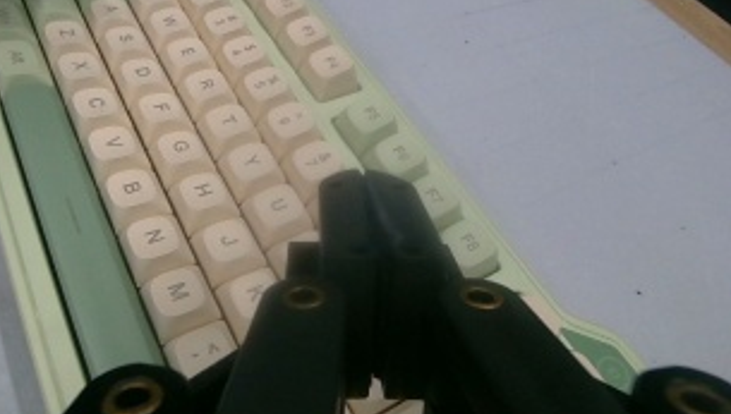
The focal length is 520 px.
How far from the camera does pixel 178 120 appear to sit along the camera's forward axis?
0.171 meters

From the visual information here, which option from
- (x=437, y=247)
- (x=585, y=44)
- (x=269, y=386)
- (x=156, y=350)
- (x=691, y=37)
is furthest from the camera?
(x=691, y=37)

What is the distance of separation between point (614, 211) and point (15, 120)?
24.2cm

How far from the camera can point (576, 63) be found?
308 mm

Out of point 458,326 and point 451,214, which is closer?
point 458,326

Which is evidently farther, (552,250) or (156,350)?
(552,250)

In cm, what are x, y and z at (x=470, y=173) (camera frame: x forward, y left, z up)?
(23.5, -4.6, 1.5)

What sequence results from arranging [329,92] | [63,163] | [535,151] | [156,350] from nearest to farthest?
[156,350] → [63,163] → [329,92] → [535,151]

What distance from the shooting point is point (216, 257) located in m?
0.146

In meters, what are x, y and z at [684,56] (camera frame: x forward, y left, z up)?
(0.343, -0.199, 0.095)

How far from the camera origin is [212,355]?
0.131 metres

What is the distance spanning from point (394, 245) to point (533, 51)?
0.255 m

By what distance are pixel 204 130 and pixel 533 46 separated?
21.1 centimetres

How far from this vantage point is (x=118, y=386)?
0.192 feet

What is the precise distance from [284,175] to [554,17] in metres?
0.242

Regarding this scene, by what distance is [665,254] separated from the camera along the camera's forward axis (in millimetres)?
237

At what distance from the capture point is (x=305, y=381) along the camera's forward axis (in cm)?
5.8

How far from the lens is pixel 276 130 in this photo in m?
0.174

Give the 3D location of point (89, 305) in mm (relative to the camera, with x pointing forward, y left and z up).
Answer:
(131, 72, -26)

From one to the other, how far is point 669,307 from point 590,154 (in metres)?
0.080

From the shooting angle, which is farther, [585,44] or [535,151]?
[585,44]

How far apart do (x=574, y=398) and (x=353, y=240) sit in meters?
0.041

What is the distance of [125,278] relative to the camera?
0.458 ft
